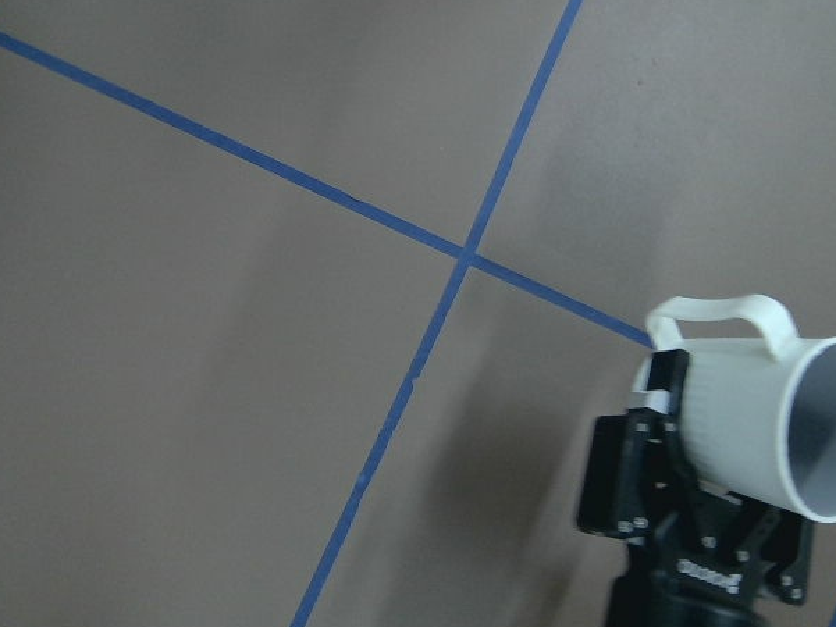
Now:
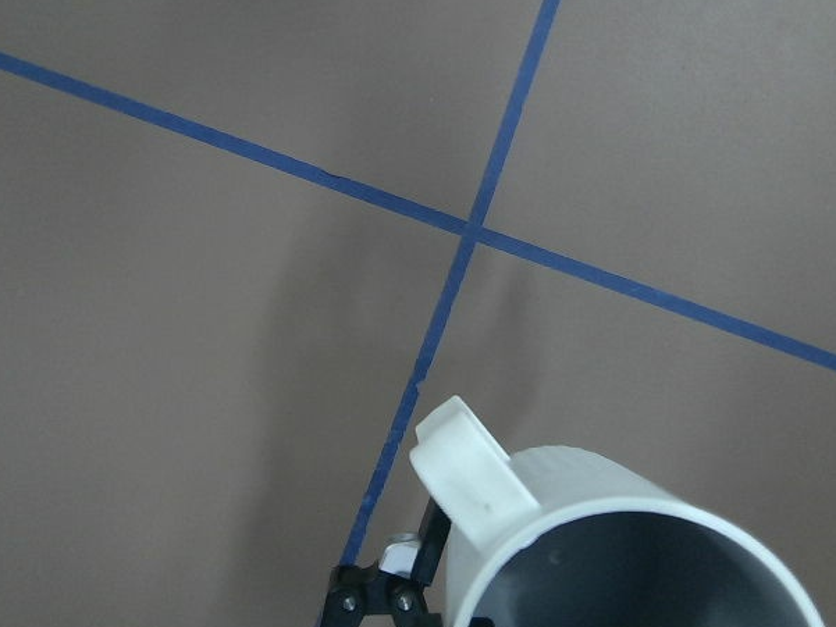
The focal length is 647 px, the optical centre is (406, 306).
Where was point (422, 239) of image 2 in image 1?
[425, 259]
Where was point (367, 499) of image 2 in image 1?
[362, 479]
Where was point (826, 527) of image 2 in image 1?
hidden
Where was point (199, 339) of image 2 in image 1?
[227, 329]
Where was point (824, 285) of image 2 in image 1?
[736, 322]
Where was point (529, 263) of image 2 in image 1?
[510, 286]
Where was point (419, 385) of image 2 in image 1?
[414, 381]
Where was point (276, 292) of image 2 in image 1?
[298, 293]
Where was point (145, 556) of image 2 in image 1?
[155, 523]
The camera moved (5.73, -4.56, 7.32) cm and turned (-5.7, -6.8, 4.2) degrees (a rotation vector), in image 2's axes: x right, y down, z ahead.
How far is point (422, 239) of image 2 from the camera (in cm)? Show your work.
Match in image 1: (425, 259)
Lens distortion: small
With the camera's turn undone = (425, 259) rotated by (5.7, 6.8, -4.2) degrees = (497, 189)
Parallax in x = 497 − 422 = 75 px
Pixels from centre = 497 − 406 = 91 px
Depth = (focal length × move right − pixels from centre × move ahead) ÷ parallax = (647 × 5.73 − 91 × 7.32) ÷ 75 = (3707.31 − 666.12) ÷ 75 = 3041.19 ÷ 75 = 40.5 cm
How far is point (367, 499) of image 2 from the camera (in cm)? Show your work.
Match in image 1: (362, 479)
Lens distortion: small
With the camera's turn undone = (362, 479) rotated by (5.7, 6.8, -4.2) degrees = (449, 411)
Parallax in y = 411 − 499 = -88 px
Pixels from centre = 411 − 306 = 105 px
Depth = (focal length × move down − pixels from centre × move ahead) ÷ parallax = (647 × (-4.56) − 105 × 7.32) ÷ (-88) = (-2950.32 − 768.6) ÷ (-88) = -3718.92 ÷ (-88) = 42.3 cm
